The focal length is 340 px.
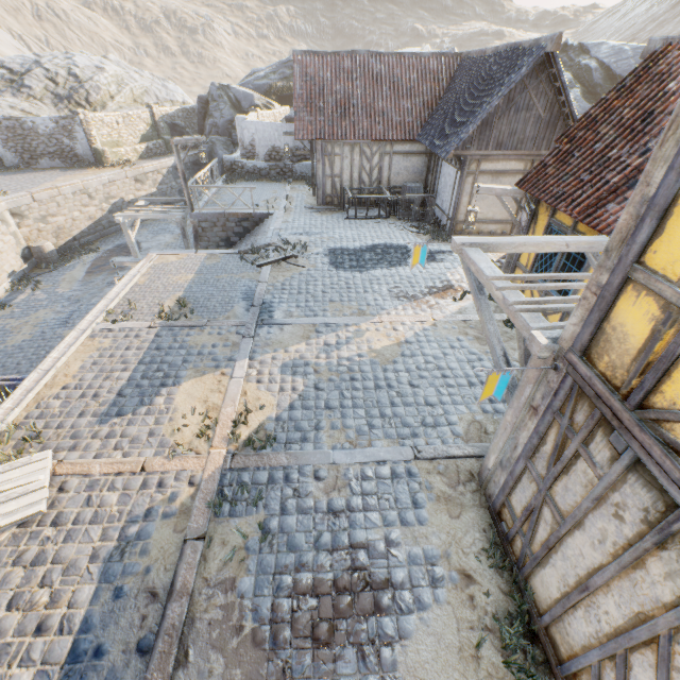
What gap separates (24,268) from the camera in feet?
59.2

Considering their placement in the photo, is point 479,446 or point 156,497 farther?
point 479,446

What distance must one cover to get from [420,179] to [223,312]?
472 inches

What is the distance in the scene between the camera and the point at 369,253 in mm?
12539

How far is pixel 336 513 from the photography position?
5066mm

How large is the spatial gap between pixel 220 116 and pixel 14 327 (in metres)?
22.1

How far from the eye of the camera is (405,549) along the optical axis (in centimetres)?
468

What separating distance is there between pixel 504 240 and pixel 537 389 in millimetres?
3048

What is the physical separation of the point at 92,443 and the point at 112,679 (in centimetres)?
352

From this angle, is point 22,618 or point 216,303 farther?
point 216,303

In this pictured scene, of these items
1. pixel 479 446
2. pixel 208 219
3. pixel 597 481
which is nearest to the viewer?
pixel 597 481

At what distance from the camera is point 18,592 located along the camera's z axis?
168 inches

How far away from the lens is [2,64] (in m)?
28.1

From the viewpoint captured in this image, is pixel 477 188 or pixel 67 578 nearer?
pixel 67 578

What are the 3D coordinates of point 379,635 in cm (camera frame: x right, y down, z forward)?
(46, 345, 396)

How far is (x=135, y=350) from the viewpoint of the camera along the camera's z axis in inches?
316

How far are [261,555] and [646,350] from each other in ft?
16.0

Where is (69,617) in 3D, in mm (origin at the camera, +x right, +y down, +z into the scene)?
(-3237, 3326, 4070)

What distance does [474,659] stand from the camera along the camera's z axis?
12.5 feet

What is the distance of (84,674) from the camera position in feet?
12.1

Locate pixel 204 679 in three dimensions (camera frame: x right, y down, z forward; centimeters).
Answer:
(-146, 366, 367)

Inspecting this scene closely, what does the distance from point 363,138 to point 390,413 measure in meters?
13.2

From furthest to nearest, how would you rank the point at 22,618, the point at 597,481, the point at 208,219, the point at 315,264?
1. the point at 208,219
2. the point at 315,264
3. the point at 22,618
4. the point at 597,481
